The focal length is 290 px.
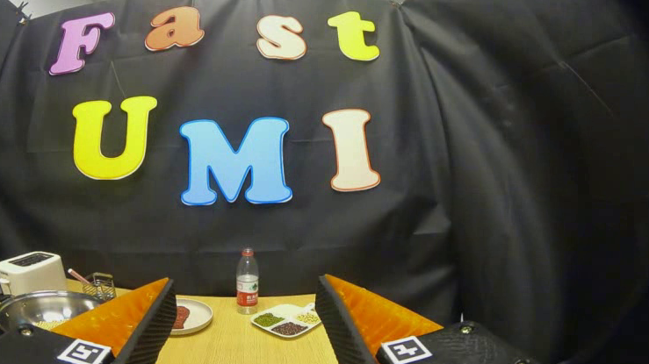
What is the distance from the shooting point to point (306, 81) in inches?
35.99

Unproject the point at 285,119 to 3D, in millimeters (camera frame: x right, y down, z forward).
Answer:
(-119, -228, 883)

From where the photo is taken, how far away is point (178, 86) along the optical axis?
31.66 inches

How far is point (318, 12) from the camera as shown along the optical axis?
982mm

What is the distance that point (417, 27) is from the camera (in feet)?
3.086

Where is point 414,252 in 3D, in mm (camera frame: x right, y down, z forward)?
(312, 260, 885)

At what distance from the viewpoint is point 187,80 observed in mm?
814

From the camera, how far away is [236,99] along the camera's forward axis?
2.791 feet

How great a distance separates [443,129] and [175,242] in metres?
0.953

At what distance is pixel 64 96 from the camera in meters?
0.645

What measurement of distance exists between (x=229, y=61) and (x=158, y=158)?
0.455 m

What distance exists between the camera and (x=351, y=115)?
0.920 metres

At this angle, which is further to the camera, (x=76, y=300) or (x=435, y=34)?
(x=435, y=34)

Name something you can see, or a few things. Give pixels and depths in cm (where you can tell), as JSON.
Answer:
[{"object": "bottle", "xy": [248, 281], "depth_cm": 69.2}, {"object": "toaster", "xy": [30, 271], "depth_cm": 36.1}, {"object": "plate", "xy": [192, 316], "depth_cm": 61.2}, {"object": "small wire basket", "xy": [103, 285]}, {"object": "pot", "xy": [43, 307], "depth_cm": 31.6}]

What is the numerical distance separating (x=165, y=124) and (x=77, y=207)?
45.6 centimetres

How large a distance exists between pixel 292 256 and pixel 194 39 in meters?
0.931

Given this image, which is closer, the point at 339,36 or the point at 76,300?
the point at 76,300

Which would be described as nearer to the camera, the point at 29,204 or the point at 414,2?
the point at 29,204
